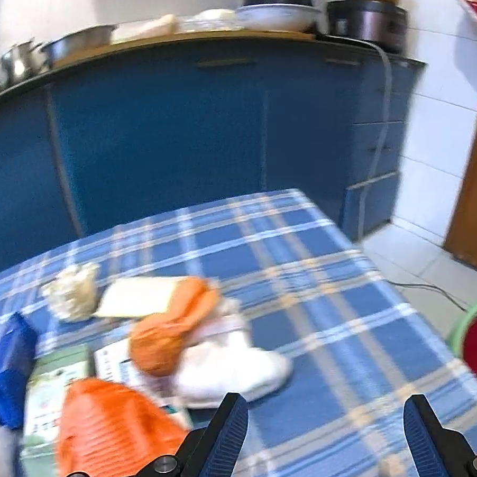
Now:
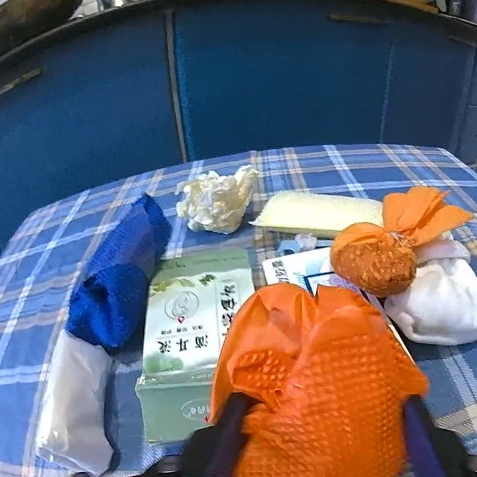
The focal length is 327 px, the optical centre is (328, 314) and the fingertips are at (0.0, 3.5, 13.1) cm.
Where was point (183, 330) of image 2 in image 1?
[45, 415]
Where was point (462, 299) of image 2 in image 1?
[224, 371]
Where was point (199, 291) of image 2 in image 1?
[53, 384]
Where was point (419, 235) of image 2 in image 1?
[187, 321]
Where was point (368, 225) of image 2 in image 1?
[156, 315]
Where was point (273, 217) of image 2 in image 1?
[107, 308]
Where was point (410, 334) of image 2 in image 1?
[188, 403]
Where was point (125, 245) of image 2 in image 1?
[7, 356]
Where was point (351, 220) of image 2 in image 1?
[159, 305]
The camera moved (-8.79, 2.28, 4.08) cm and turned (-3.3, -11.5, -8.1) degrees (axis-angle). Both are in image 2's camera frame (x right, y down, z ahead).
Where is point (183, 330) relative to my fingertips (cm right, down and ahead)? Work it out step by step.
Match in image 1: (45, 415)
Lens distortion: too large to triangulate
Depth by eye ≈ 13.7 cm
Right of the camera ≈ -6.5 cm
Down from the camera ≈ 0.7 cm
Offset = (right, down, depth) - fingertips = (-6.5, 0.7, 13.7) - (0.0, 3.5, 13.1) = (-6.5, -2.8, 0.6) cm
Is that point where the fingertips would close? no
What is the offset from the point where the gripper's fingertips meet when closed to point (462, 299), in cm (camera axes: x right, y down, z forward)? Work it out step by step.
Match in image 1: (224, 371)
Lens distortion: too large to triangulate
Depth by eye ≈ 14.7 cm
Right of the camera ≈ 6.4 cm
Down from the camera ≈ -0.8 cm
Offset = (right, down, depth) - fingertips = (6.4, -0.8, 14.7) - (0.0, 3.5, 13.1) = (6.4, -4.3, 1.6) cm
Is that point where the fingertips would close? no
